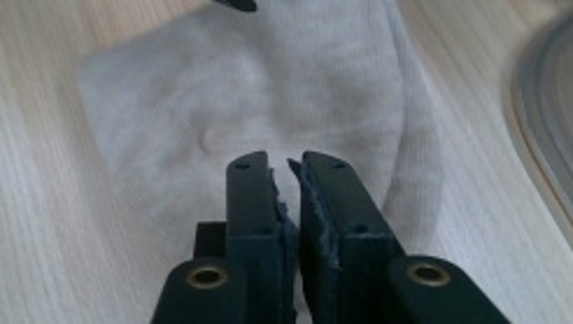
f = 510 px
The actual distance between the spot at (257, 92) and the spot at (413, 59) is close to 5.3 centimetres.
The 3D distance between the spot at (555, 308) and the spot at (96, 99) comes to 14.9 centimetres.
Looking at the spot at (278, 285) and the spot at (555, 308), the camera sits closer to the spot at (278, 285).
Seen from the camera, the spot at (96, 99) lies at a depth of 14.9 centimetres.
